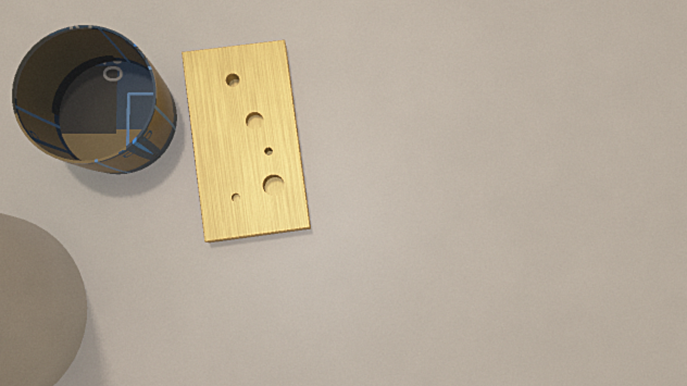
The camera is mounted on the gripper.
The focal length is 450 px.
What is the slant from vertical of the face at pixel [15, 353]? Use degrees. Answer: 3 degrees.
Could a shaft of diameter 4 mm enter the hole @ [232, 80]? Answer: Yes.
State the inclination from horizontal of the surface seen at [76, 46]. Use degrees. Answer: 87 degrees.
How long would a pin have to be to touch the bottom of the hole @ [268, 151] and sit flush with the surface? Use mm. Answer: 8 mm.
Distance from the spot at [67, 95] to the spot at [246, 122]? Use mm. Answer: 96 mm.
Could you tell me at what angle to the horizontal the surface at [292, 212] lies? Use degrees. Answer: 0 degrees.
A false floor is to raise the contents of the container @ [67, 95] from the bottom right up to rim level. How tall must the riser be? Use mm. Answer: 31 mm.
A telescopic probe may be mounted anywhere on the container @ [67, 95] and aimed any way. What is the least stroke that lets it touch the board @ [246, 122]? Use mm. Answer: 8 mm.
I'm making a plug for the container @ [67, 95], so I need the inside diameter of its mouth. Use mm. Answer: 63 mm.
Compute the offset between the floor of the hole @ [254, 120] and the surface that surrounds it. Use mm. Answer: 5 mm.
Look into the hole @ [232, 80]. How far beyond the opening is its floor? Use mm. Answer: 8 mm.
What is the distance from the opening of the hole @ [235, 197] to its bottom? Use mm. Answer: 4 mm.
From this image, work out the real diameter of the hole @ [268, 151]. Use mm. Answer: 4 mm.
